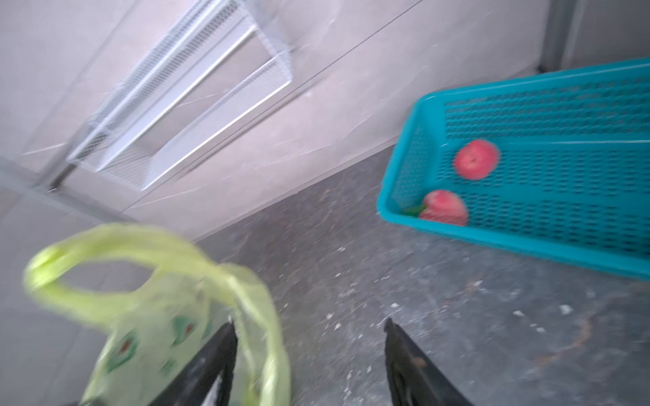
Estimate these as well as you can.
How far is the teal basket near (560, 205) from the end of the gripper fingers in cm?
44
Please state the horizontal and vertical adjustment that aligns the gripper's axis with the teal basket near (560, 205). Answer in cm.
36 right / 6 down
